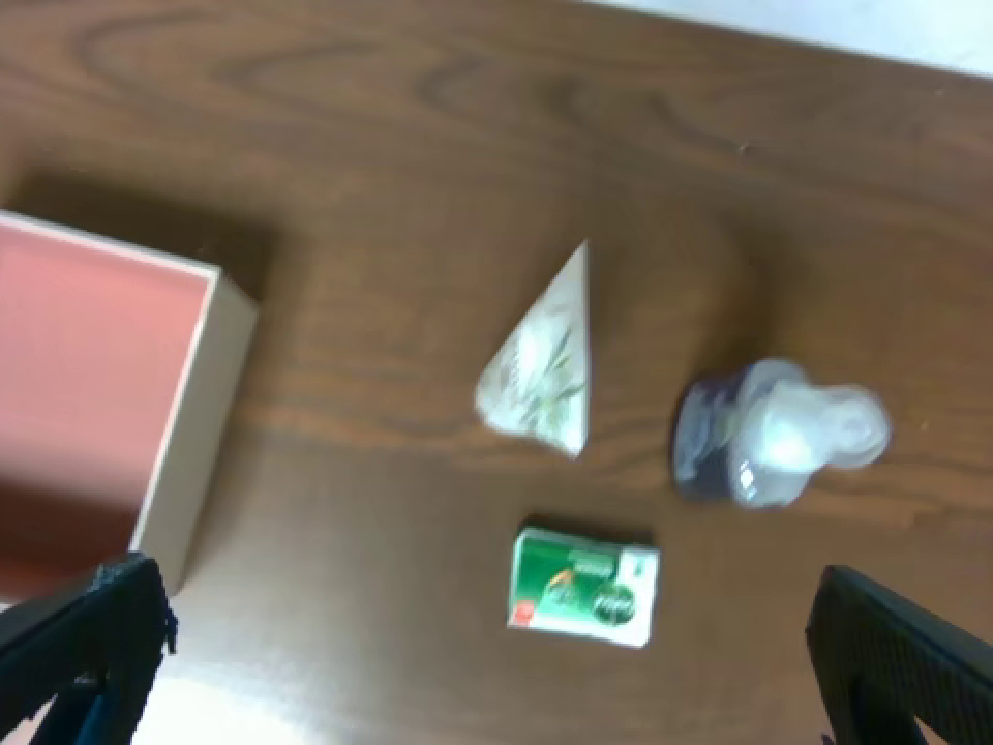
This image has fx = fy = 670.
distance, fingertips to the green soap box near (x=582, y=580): 331 mm.
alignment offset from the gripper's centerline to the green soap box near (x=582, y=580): Right: 61 mm, down: 214 mm.
